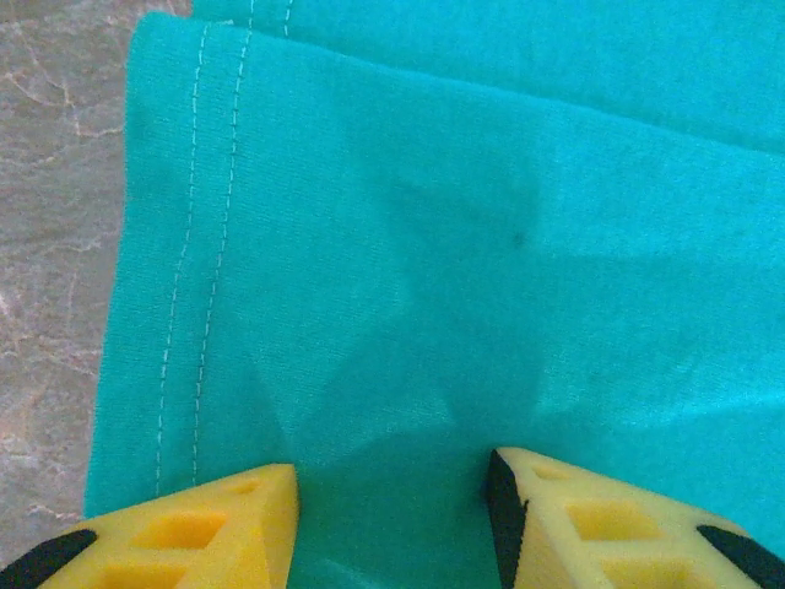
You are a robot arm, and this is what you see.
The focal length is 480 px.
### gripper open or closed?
Open

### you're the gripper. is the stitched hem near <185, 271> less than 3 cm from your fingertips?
No.

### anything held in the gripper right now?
No, nothing held

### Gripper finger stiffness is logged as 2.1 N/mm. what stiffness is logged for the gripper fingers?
2.1 N/mm

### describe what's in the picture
Two yellow gripper fingers with black parts are over teal fabric with stitched edges, lying on a mottled grey-brown surface.

